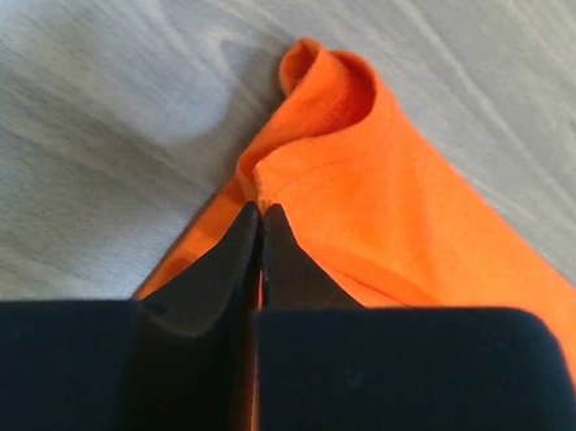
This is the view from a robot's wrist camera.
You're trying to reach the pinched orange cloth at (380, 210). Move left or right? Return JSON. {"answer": "right"}
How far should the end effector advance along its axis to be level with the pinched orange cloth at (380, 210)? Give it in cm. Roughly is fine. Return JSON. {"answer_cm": 3}
